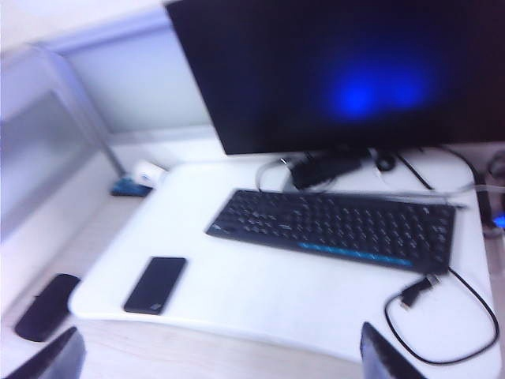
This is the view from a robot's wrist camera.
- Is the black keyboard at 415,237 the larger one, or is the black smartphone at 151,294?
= black keyboard
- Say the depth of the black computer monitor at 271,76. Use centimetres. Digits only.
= 64.5
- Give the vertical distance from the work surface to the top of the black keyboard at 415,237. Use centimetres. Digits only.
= 2.2
